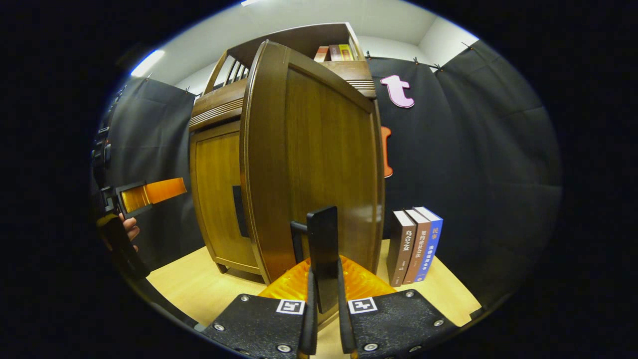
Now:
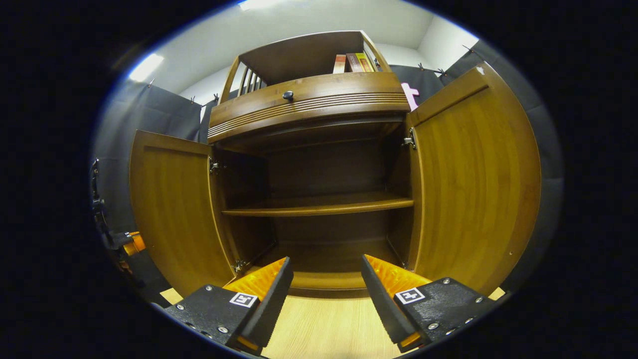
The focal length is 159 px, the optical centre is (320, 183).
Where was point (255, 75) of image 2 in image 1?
[243, 66]
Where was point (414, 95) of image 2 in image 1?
[404, 88]
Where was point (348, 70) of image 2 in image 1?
[327, 60]
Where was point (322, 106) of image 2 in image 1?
hidden
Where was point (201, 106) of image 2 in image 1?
[195, 96]
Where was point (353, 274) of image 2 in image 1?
hidden
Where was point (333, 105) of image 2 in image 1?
hidden
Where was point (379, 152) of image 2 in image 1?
hidden
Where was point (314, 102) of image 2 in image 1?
hidden
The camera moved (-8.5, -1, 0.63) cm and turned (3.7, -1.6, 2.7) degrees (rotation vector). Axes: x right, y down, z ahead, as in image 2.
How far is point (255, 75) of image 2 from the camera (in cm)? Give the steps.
Match in image 1: (243, 66)
Lens distortion: too large to triangulate
Estimated depth ~ 63.8 cm
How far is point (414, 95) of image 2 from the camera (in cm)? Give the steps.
Match in image 1: (404, 88)
Lens distortion: too large to triangulate
Estimated depth ~ 73.9 cm
